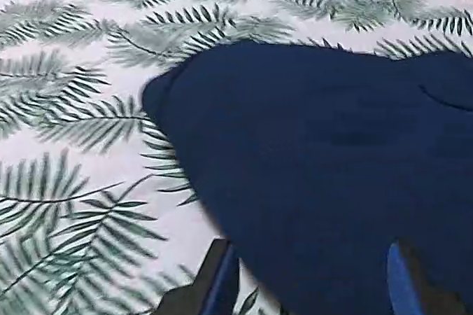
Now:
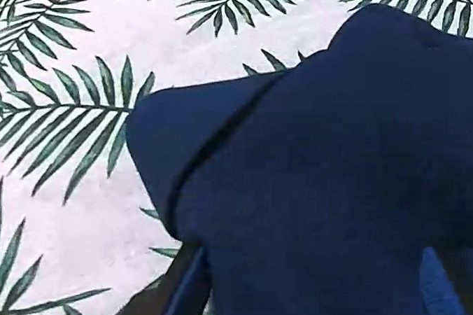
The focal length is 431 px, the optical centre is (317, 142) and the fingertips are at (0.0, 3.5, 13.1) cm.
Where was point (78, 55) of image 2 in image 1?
[103, 94]
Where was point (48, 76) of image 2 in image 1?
[87, 105]
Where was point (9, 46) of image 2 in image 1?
[58, 93]
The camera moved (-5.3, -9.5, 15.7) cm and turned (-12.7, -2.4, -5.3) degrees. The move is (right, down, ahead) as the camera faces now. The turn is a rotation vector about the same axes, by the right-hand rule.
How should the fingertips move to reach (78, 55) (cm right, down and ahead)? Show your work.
In image 1: (103, 94)
Lens distortion: large, but it mostly cancels out here
With the camera's turn undone = (103, 94) rotated by (12.7, 2.4, 5.3) degrees = (124, -25)
Shift in y = -25 − 55 = -80 px
Pixels from centre = -25 − 142 = -167 px
Depth = (focal length × move down − pixels from centre × move ahead) ÷ shift = (431 × (-9.5) − (-167) × 15.7) ÷ (-80) = (-4094.5 − (-2621.9)) ÷ (-80) = -1472.6 ÷ (-80) = 18.4 cm
Right of the camera ≈ -11.7 cm
Down from the camera ≈ -4.2 cm
Offset = (right, down, depth) − fingertips = (-11.7, -4.2, 18.4) − (0.0, 3.5, 13.1) = (-11.7, -7.7, 5.3) cm
Between the fingers? no
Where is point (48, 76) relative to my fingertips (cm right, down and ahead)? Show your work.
In image 1: (87, 105)
Lens distortion: large, but it mostly cancels out here
With the camera's turn undone = (87, 105) rotated by (12.7, 2.4, 5.3) degrees = (108, -14)
Shift in y = -14 − 76 = -90 px
Pixels from centre = -14 − 142 = -156 px
Depth = (focal length × move down − pixels from centre × move ahead) ÷ shift = (431 × (-9.5) − (-156) × 15.7) ÷ (-90) = (-4094.5 − (-2449.2)) ÷ (-90) = -1645.3 ÷ (-90) = 18.3 cm
Right of the camera ≈ -13.4 cm
Down from the camera ≈ -3.3 cm
Offset = (right, down, depth) − fingertips = (-13.4, -3.3, 18.3) − (0.0, 3.5, 13.1) = (-13.4, -6.8, 5.2) cm
Between the fingers? no
